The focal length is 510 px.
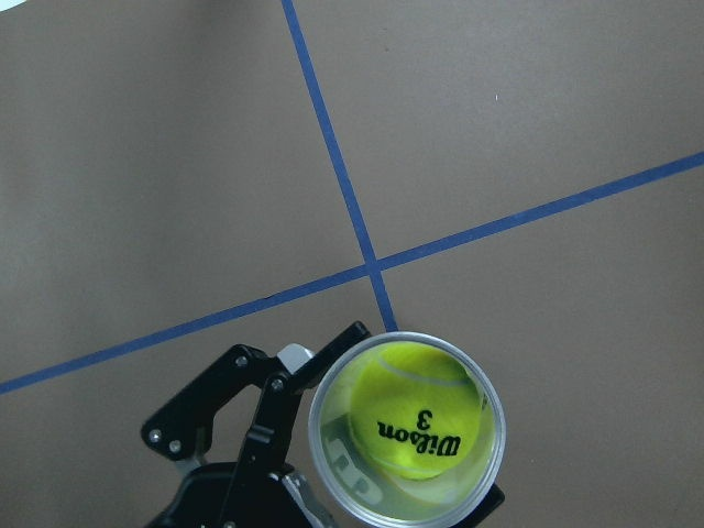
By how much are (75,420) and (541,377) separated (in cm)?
40.4

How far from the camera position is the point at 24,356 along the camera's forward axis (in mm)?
477

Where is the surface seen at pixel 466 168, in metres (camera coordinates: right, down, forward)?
(0.096, -0.078, 0.425)

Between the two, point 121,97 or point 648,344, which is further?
point 121,97

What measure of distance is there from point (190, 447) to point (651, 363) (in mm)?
331

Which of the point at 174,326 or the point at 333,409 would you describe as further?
the point at 174,326

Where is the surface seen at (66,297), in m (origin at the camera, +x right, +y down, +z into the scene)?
(-0.270, 0.034, 0.479)

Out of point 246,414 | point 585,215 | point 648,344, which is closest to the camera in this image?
point 648,344

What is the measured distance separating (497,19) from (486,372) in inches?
11.91

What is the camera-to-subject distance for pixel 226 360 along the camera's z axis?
0.693ft

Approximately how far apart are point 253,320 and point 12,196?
29.1 cm

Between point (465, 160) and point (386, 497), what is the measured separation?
0.307 metres

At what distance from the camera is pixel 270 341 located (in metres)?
0.433

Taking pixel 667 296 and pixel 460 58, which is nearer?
pixel 667 296

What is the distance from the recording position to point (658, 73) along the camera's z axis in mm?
408

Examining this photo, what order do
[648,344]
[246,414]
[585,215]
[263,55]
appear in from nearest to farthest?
[648,344], [585,215], [246,414], [263,55]

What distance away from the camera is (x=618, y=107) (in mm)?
410

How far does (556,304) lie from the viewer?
39.4cm

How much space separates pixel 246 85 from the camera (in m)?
0.479

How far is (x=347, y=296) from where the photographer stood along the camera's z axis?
1.401 feet

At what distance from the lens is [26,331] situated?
0.481 metres

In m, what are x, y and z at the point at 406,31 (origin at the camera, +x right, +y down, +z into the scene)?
(0.049, -0.208, 0.457)

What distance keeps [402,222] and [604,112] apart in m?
0.186
